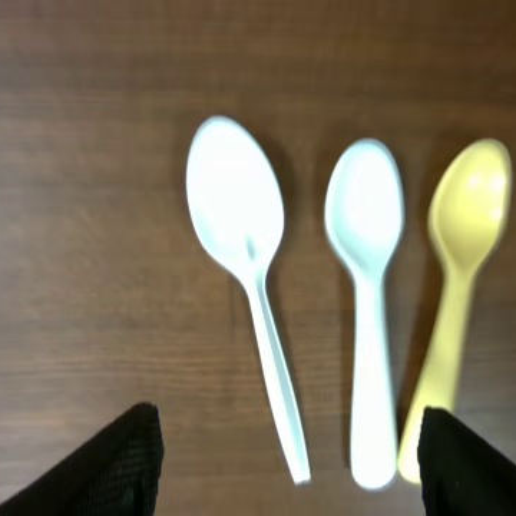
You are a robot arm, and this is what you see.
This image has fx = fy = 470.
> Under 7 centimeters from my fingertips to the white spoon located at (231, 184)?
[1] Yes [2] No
[2] No
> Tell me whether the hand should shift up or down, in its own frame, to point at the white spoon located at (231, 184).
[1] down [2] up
[2] up
